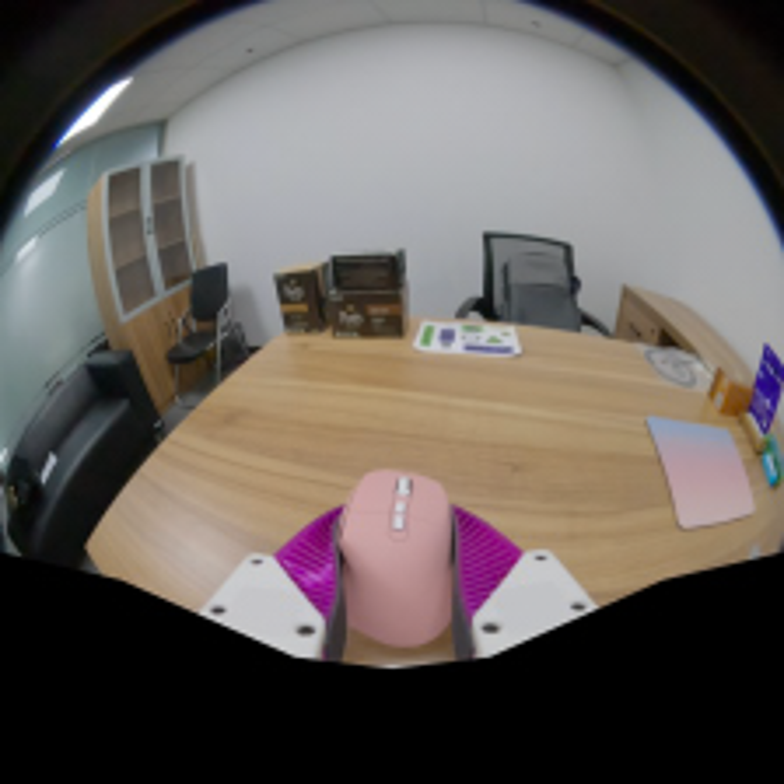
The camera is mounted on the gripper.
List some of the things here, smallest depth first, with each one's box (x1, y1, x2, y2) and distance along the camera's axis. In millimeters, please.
1. brown cardboard box: [326, 284, 410, 340]; 590 mm
2. white printed paper: [413, 322, 522, 357]; 598 mm
3. brown cardboard box: [273, 262, 326, 332]; 602 mm
4. black chair: [455, 231, 609, 336]; 1079 mm
5. black chair: [168, 262, 248, 410]; 1809 mm

